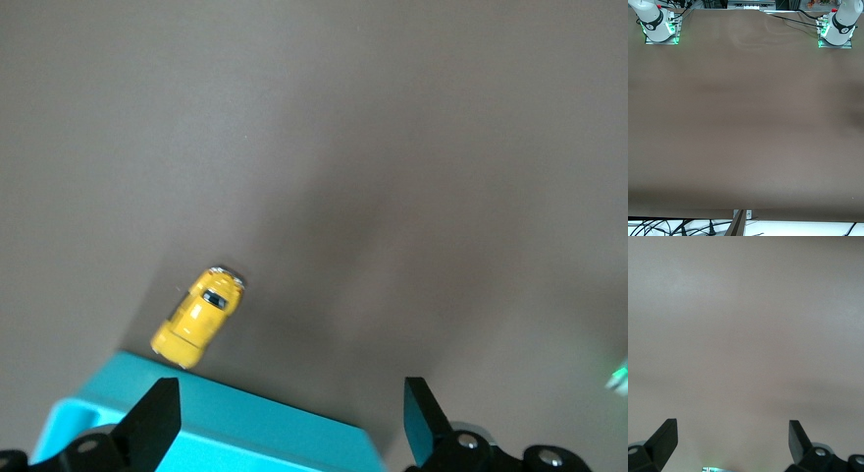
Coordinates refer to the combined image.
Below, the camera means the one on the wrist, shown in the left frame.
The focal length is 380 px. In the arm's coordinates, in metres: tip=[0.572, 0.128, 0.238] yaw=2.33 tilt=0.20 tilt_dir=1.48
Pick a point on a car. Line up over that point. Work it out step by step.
Car: at (198, 316)
Going straight down, the gripper lands at: (275, 247)
Offset right in the image ≈ -0.078 m
Offset up in the image ≈ -0.057 m
Image right, in the arm's axes = (cos(yaw), sin(yaw)) = (cos(2.33), sin(2.33)) = (-0.688, 0.725)
Image up, in the arm's axes = (-sin(yaw), cos(yaw)) = (-0.725, -0.688)
Move = offset right · image right + offset up · image up = -0.078 · (-0.688, 0.725) + (-0.057) · (-0.725, -0.688) = (0.095, -0.017) m
Goal = tip + move = (0.572, 0.128) + (0.095, -0.017) = (0.667, 0.111) m
Distance to move = √(0.095² + (-0.017)²) = 0.097 m
Already lined up (within 0.02 m)? 0.097 ≥ 0.02, so no
